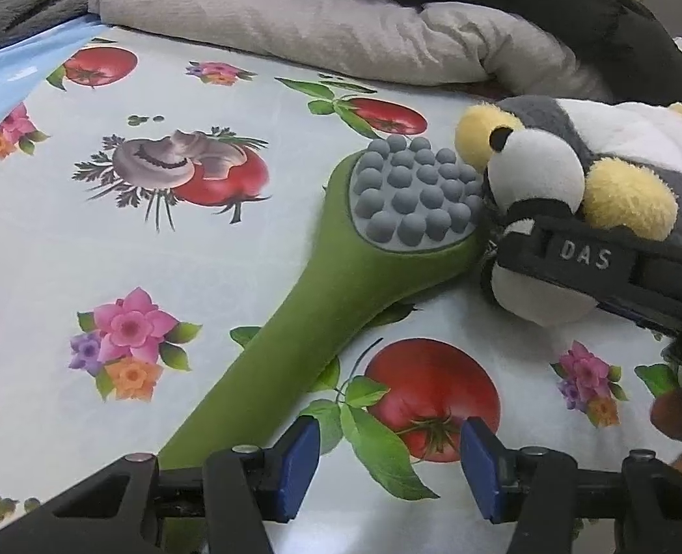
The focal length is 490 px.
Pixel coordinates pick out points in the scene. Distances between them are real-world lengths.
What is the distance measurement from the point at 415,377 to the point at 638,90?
0.416 m

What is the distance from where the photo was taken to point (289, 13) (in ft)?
1.378

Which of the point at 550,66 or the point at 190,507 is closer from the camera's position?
the point at 190,507

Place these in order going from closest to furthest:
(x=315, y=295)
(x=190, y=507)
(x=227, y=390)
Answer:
(x=190, y=507) → (x=227, y=390) → (x=315, y=295)

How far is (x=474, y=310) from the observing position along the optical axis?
27.3 cm

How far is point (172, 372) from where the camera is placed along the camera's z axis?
20.2cm

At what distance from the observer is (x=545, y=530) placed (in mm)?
65

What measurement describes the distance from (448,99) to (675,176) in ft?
0.826

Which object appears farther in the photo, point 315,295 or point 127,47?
point 127,47

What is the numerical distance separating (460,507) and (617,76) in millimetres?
462

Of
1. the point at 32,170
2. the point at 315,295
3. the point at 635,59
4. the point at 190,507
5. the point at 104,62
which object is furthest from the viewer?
the point at 635,59

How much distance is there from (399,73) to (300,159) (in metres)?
0.179

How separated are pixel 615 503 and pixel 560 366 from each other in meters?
0.192

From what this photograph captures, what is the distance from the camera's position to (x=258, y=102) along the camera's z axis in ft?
1.163

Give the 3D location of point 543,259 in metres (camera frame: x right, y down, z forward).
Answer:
(0.072, -0.007, 0.164)

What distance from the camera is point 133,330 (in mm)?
210

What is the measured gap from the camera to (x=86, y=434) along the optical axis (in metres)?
0.171

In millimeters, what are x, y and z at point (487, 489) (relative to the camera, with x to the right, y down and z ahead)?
(33, 49, 101)

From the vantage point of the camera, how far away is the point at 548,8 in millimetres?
417

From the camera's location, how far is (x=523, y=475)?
0.317ft

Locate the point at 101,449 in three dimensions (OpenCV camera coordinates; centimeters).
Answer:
(-9.8, 6.6, 17.0)

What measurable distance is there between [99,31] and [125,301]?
1.143 ft
